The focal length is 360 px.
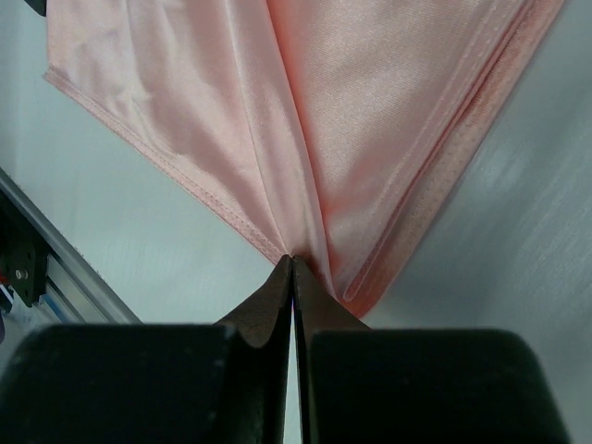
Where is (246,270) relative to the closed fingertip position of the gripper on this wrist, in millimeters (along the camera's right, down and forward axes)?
(-22, 6, 25)

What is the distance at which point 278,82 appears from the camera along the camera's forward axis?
0.144 m

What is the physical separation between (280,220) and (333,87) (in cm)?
5.6

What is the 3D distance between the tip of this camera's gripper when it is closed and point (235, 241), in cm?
3.9

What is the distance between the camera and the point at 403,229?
0.126 metres

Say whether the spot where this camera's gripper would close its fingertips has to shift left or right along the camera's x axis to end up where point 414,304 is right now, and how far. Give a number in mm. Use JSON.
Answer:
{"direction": "right", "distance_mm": 45}

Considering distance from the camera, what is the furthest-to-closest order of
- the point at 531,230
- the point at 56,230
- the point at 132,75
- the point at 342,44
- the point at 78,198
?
1. the point at 56,230
2. the point at 78,198
3. the point at 132,75
4. the point at 342,44
5. the point at 531,230

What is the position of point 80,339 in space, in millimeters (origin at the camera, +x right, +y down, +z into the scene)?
(-20, 11, 33)

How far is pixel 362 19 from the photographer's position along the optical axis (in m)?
0.123

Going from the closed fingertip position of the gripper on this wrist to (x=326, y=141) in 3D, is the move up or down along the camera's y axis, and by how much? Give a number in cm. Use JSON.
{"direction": "up", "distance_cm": 4.8}

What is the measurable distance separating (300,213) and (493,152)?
0.071 metres

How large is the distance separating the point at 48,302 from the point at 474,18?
1.193ft

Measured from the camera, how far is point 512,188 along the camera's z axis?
0.107m

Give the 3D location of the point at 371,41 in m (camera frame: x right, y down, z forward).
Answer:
(0.025, -0.061, 0.122)

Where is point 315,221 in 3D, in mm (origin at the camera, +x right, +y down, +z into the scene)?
(7, 0, 143)

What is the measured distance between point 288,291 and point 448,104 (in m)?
0.076

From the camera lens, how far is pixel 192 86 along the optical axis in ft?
0.561

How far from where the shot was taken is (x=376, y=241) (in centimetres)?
13.1

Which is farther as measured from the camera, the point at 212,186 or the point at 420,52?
the point at 212,186

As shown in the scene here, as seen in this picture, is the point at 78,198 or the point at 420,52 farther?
the point at 78,198

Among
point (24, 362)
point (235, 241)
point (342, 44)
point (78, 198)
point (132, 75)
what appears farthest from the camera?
point (78, 198)

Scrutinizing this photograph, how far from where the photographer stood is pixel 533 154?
10.3cm

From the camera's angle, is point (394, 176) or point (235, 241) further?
point (235, 241)

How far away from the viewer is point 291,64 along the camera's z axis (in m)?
0.142

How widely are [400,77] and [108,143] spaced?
0.187 meters

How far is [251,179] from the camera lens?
0.161 m

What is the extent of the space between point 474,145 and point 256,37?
94mm
